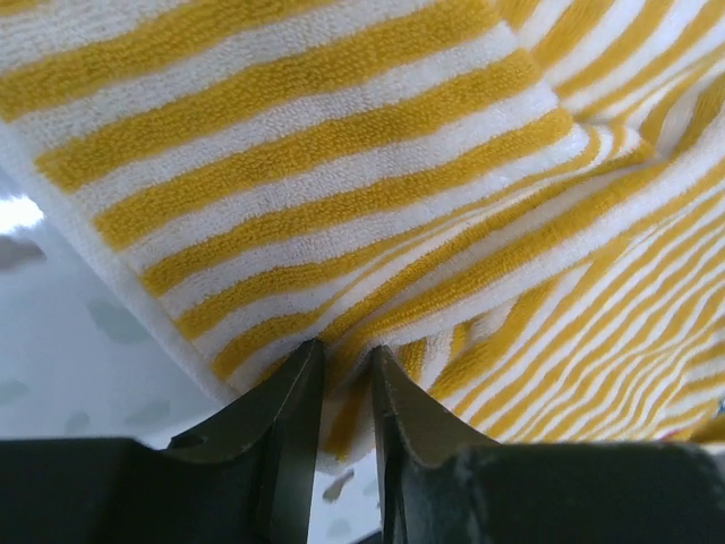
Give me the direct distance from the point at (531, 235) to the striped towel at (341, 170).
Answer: around 7.3cm
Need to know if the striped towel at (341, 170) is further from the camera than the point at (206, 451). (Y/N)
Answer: Y
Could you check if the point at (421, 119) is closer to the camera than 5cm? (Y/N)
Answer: N
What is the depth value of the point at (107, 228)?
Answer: around 10.4cm
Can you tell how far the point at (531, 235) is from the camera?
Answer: around 15.1cm
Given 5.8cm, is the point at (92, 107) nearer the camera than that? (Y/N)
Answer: N
